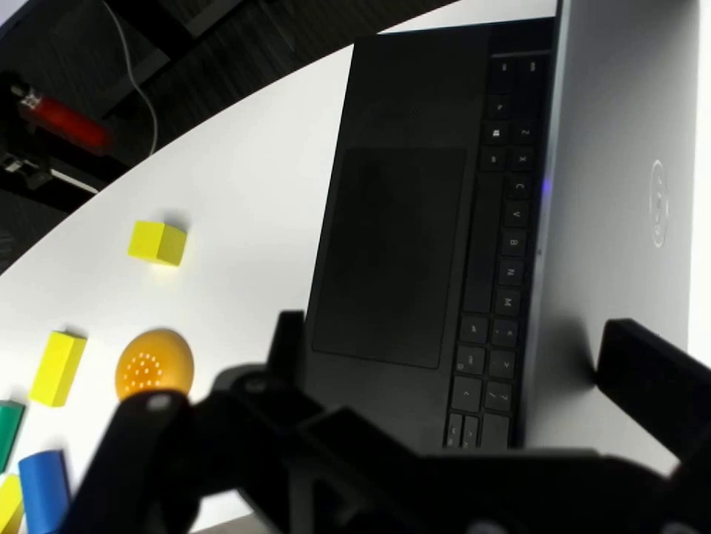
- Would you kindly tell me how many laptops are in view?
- There is one laptop in view.
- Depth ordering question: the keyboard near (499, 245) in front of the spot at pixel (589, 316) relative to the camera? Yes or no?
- no
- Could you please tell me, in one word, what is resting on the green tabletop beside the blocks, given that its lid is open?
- Laptop (the tabletop is white, not green).
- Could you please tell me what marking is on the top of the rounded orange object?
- It has a cluster of small pale dots on it.
